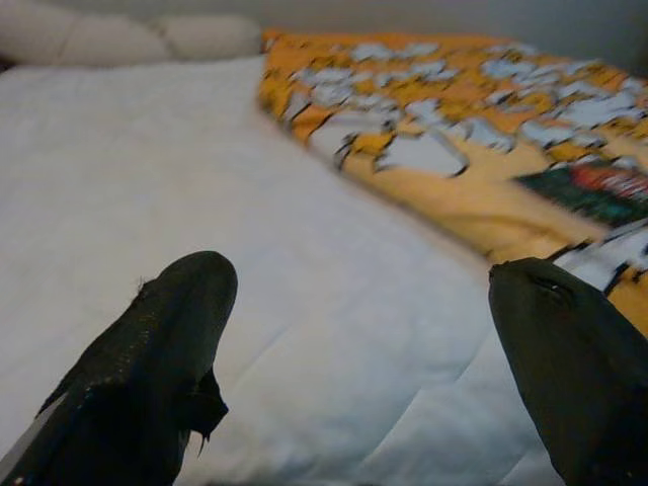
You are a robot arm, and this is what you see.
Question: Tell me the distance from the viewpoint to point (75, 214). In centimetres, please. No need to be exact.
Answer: Roughly 49 centimetres

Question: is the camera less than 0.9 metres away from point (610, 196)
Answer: Yes

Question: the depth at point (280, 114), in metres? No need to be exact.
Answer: Roughly 0.68 metres

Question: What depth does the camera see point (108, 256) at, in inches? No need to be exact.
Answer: Roughly 17 inches

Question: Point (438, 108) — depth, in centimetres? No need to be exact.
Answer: Roughly 77 centimetres

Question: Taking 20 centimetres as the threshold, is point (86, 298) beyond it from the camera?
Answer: Yes

